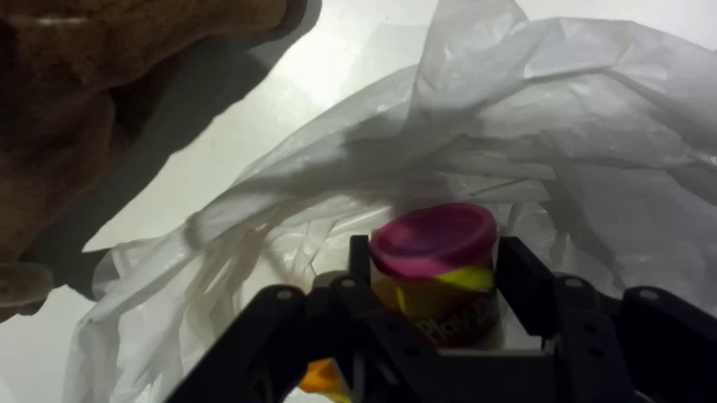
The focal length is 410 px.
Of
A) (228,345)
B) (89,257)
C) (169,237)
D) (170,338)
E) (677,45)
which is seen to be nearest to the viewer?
(228,345)

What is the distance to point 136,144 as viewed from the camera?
0.196m

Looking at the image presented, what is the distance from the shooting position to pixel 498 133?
134 mm

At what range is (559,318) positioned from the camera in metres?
0.100

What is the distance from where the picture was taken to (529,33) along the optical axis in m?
0.116

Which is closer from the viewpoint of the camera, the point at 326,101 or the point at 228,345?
the point at 228,345

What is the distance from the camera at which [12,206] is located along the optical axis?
0.156 metres

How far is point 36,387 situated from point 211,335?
0.444ft

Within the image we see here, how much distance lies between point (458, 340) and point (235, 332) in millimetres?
86

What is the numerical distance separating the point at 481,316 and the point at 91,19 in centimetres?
15.8

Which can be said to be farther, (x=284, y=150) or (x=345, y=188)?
(x=345, y=188)

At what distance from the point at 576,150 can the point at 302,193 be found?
0.092 m

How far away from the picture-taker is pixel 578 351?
88 millimetres

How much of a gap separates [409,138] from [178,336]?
0.130 m

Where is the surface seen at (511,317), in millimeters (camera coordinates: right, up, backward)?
(68, -51, -185)

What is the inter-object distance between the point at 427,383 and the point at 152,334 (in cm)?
13.9

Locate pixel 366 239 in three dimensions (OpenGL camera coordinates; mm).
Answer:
(2, -14, -156)

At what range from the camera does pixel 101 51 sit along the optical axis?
12.3 centimetres

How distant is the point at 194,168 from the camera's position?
0.652ft

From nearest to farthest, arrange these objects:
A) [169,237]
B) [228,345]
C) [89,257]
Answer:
[228,345]
[169,237]
[89,257]

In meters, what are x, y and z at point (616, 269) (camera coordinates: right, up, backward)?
(0.106, -0.027, -0.170)

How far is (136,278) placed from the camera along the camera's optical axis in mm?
156

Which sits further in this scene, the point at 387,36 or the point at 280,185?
the point at 387,36
